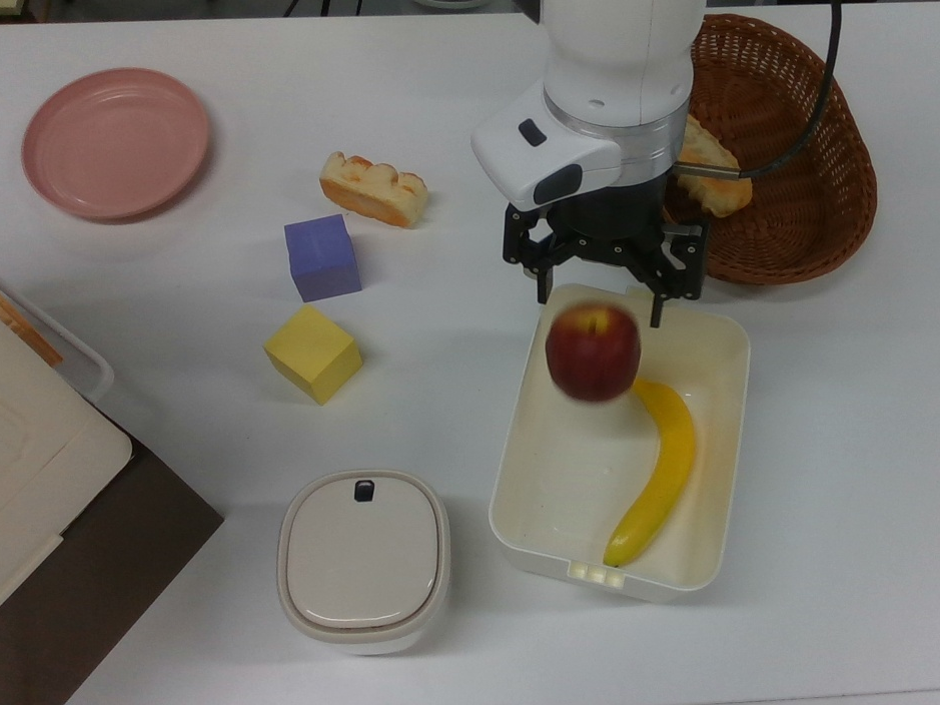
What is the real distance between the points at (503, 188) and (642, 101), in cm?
9.3
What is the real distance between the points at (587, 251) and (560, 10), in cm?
21.0
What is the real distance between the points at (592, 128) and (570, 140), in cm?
1.4
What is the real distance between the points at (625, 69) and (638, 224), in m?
0.13
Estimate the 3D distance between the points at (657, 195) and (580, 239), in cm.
7.0
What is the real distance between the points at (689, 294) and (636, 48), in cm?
22.6
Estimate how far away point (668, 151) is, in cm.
53.0
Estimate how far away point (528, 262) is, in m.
0.67
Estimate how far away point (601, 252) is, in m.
0.64
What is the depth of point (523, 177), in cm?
50.9
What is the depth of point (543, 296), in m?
0.69
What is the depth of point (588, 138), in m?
0.51
